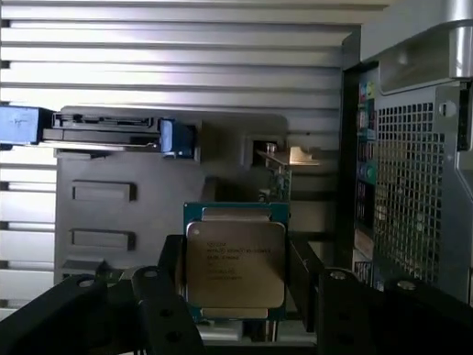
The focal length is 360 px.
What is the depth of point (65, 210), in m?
0.344
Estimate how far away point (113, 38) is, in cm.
34.7
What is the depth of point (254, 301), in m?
0.144
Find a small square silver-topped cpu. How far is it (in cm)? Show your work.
Position in the image: (235, 255)
Endpoints: (186, 266), (285, 267)
Span in pixels = √((285 - 186)² + (267 - 266)²) = 99 px
Physical span ≈ 3.9 cm
Depth = focal length × physical span / span in pixels = 360 × 3.9 / 99 = 14.2 cm
